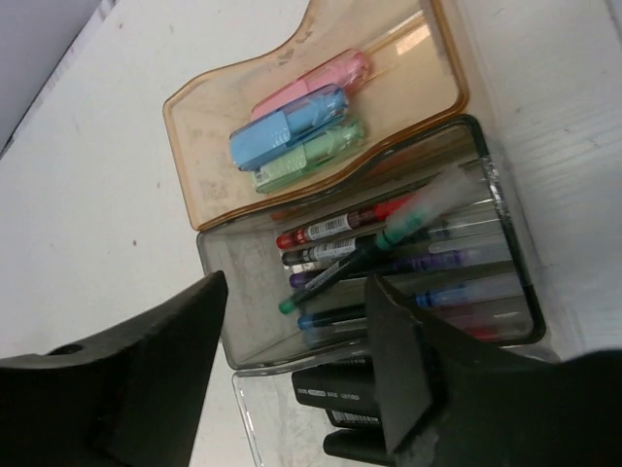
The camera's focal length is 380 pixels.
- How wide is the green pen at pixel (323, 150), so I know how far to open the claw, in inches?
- roughly 0.6 in
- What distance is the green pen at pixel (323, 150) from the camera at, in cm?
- The green pen at pixel (323, 150) sits about 22.4 cm away.
